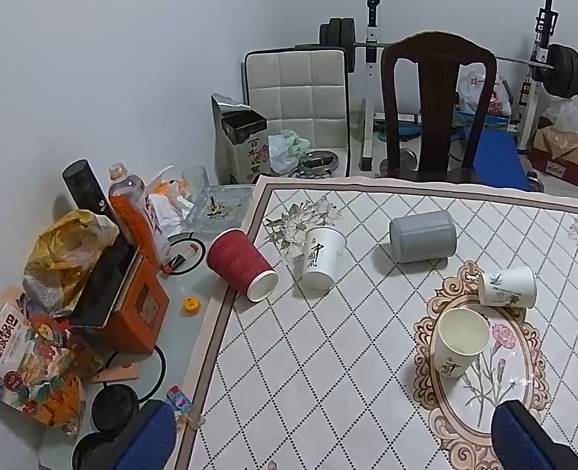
<question>The surface at (301, 96) is how far from the surface at (356, 95)?</question>
<answer>The surface at (356, 95) and the surface at (301, 96) are 1.019 metres apart.</answer>
<question>Report the point-to-point distance between the surface at (132, 227) and the surface at (230, 263).</question>
<answer>The distance from the surface at (132, 227) to the surface at (230, 263) is 0.193 metres.</answer>
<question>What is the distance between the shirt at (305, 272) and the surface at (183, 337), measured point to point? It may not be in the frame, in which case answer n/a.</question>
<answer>n/a</answer>
<question>Where in the image can you see a dark wooden chair? It may not be in the frame, in which case answer n/a.</question>
<answer>(438, 103)</answer>
